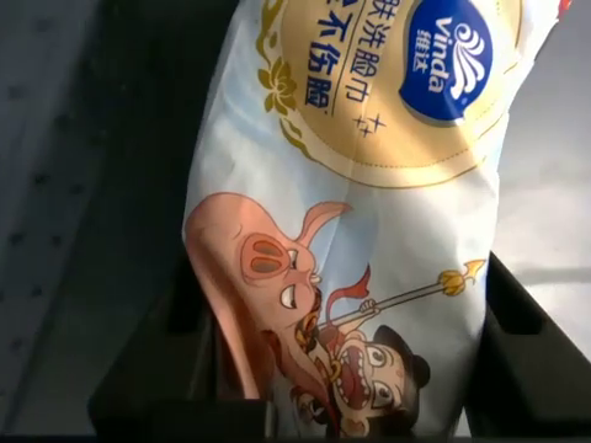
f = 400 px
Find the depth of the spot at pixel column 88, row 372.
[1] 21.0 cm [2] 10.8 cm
1

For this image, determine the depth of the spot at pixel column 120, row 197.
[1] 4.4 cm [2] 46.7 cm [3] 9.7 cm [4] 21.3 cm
4

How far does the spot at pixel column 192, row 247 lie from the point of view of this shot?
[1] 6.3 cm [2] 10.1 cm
2

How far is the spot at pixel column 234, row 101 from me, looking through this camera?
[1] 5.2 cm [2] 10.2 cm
2

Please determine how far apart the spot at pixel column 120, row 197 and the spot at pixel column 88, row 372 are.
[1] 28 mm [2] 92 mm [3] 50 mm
2

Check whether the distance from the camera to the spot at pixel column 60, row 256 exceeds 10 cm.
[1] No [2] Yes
2

